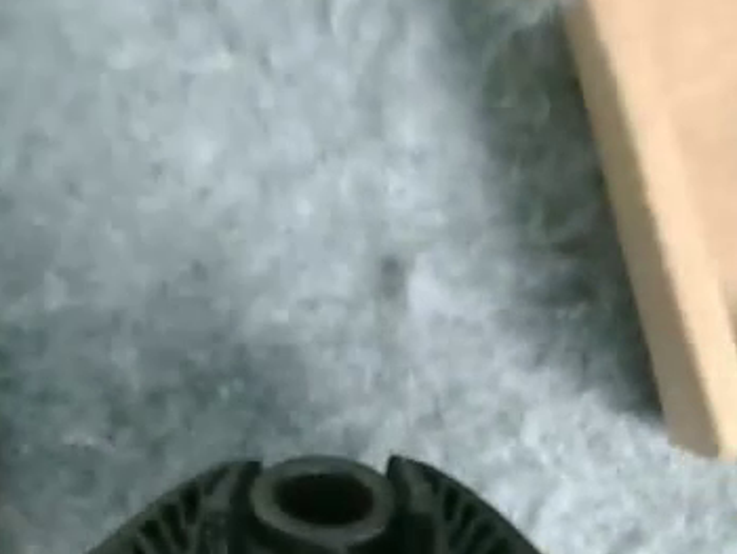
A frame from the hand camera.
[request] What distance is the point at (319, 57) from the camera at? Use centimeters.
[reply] about 17.0 centimeters
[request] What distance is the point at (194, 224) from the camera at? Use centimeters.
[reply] about 17.0 centimeters
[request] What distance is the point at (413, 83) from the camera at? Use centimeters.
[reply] about 16.7 centimeters
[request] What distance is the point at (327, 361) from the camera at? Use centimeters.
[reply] about 16.5 centimeters
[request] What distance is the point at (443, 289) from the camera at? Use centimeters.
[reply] about 16.3 centimeters
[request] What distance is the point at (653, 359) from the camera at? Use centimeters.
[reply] about 15.2 centimeters
